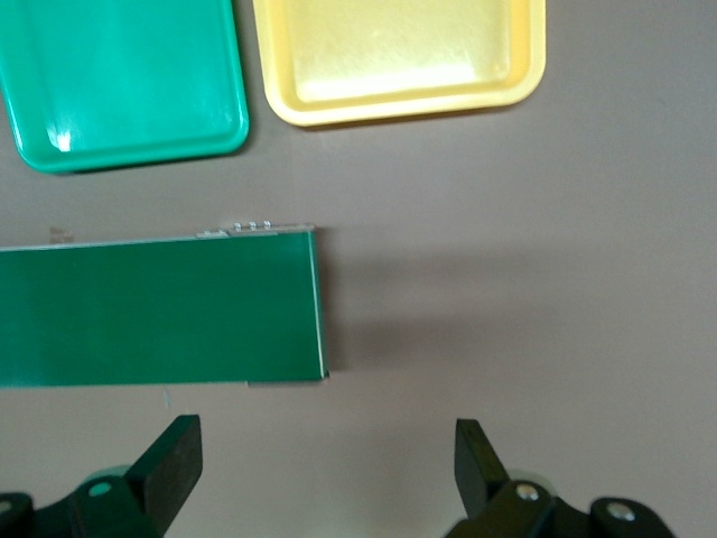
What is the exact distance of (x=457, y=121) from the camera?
17.19 inches

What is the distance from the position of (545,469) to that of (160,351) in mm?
455

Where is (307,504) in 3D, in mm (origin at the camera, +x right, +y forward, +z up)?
(-68, 549, -298)

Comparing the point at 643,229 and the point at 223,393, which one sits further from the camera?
the point at 223,393

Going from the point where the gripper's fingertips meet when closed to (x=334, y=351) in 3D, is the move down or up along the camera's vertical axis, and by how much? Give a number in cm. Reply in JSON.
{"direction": "down", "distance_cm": 3.3}

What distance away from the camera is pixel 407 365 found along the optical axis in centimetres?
49.7

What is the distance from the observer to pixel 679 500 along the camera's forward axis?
0.505 m

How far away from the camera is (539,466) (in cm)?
51.1

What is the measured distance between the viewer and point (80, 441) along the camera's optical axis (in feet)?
1.820

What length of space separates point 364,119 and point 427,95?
0.067 metres

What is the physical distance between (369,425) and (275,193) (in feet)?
0.955

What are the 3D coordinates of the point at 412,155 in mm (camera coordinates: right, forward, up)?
(53, 447, 119)

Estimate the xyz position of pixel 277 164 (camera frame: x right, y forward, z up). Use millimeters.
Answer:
(-89, 460, 113)

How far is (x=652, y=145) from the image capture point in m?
0.427

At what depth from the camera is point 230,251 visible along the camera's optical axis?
0.413 metres

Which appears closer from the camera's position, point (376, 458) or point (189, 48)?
point (189, 48)

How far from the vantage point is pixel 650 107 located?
1.378 feet

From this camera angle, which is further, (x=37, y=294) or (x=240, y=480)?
(x=240, y=480)

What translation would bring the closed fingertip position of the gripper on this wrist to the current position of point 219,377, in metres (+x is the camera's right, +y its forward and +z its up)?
(-0.134, 0.276, -0.048)

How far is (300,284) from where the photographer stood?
418 millimetres

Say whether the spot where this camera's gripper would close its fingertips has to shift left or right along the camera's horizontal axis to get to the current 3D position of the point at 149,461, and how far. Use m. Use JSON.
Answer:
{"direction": "left", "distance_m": 0.048}

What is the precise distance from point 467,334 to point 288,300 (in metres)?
0.203

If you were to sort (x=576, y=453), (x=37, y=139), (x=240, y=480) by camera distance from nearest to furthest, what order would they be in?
(x=37, y=139), (x=576, y=453), (x=240, y=480)

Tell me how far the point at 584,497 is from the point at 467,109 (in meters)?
0.469

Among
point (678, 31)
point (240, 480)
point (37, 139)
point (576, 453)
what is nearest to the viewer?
point (678, 31)

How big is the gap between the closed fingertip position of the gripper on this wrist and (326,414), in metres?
0.373

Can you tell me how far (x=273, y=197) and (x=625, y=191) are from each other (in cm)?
36.5
